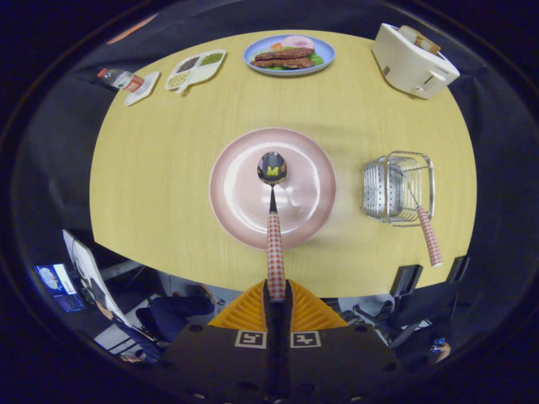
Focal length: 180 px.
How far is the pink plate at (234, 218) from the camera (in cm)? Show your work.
True size ≈ 20.2 cm
Edges: (209, 188), (336, 188)
Apparent size = 336 - 209 = 127 px
Depth = focal length × true size / apparent size = 180 × 20.2 / 127 = 28.6 cm
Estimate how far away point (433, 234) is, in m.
0.152
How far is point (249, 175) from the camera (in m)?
0.291
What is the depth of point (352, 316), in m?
1.075
